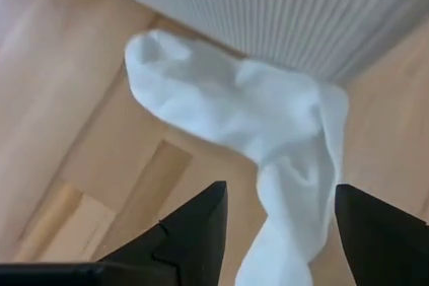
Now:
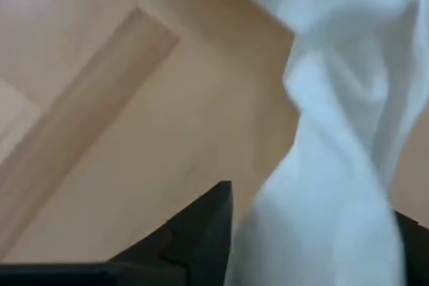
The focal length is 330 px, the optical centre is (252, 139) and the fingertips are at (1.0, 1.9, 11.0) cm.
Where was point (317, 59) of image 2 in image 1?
[270, 168]
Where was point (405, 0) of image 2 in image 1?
[317, 128]
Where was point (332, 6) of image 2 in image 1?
[276, 140]
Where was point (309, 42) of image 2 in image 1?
[266, 162]
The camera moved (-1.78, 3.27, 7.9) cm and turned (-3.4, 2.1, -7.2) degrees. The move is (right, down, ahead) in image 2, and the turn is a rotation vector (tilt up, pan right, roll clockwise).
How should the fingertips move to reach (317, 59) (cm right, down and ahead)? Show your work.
Same point in image 1: (270, 168)
Lens distortion: small
Corrected for the turn = (270, 168) rotated by (3.4, -2.1, 7.2) degrees = (255, 150)
Shift in y = 150 - 59 = 91 px
Pixels from centre = 150 - 139 = 11 px
Depth = (focal length * move down - pixels from centre * move ahead) / shift = (330 * 3.27 - 11 * 7.9) / 91 = (1079.1 - 86.9) / 91 = 992.2 / 91 = 10.9 cm
Right of the camera = (x - centre x) * depth / focal length = (317 - 252) * 10.9 / 330 = 2.1 cm
Down from the camera = (y - centre y) * depth / focal length = (59 - 139) * 10.9 / 330 = -2.6 cm
From the fingertips = (right, down, depth) - fingertips = (2.1, -2.6, 10.9) - (1.0, 1.9, 11.0) = (1.1, -4.5, -0.1) cm
Between the fingers? no
